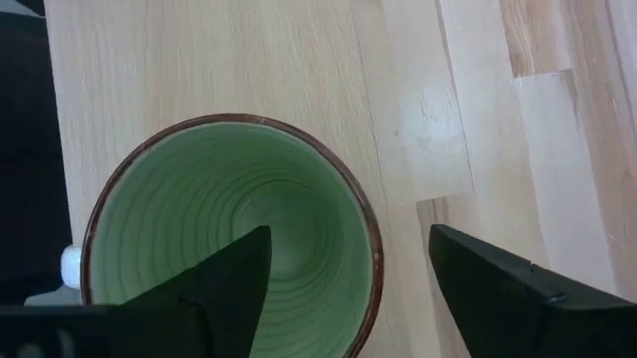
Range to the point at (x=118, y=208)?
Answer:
4.1in
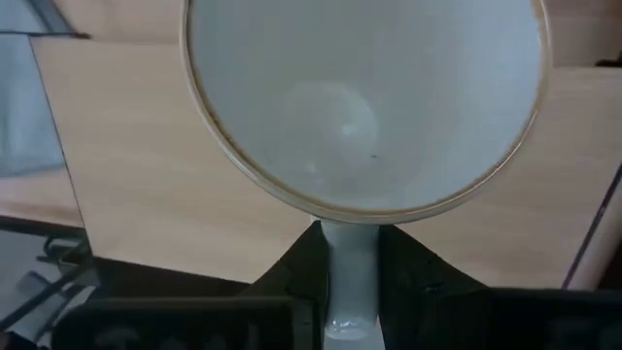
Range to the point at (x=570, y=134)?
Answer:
7.4in
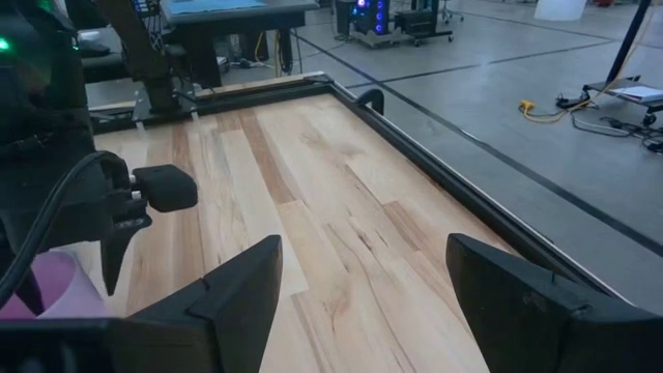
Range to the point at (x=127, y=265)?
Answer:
14.9in
